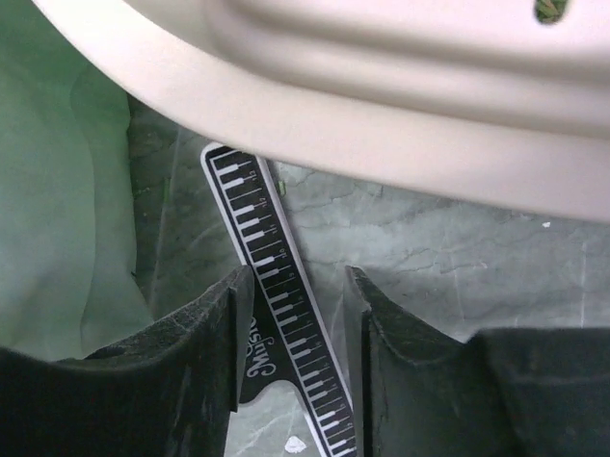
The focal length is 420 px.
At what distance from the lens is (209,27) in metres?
0.05

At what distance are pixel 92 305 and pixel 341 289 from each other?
7.0cm

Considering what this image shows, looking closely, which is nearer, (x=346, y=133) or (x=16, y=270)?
(x=346, y=133)

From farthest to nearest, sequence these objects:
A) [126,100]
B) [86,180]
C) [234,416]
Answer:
[126,100]
[86,180]
[234,416]

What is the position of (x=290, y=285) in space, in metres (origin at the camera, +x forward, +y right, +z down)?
(0.163, -0.006, 0.022)

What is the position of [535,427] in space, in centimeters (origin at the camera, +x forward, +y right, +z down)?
(3.0, 1.7, 1.4)

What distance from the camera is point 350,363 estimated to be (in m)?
0.07

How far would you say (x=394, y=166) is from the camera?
2.39 inches

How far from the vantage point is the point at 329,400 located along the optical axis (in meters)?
0.18

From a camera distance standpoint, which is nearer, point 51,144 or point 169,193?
point 51,144

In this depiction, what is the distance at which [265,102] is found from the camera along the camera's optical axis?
0.198ft

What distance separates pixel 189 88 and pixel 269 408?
0.16 m

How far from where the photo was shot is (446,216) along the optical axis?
145mm

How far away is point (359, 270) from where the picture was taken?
15.0 centimetres

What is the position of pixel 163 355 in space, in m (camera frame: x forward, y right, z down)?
(0.073, -0.025, 0.022)

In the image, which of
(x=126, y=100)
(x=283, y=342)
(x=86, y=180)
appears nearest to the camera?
(x=86, y=180)

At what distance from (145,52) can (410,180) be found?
44 millimetres

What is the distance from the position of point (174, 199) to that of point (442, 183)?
124 millimetres

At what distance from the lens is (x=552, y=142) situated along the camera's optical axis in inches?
2.06

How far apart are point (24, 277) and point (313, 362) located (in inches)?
4.30

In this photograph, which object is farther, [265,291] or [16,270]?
[265,291]

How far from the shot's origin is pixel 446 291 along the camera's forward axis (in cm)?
15.3
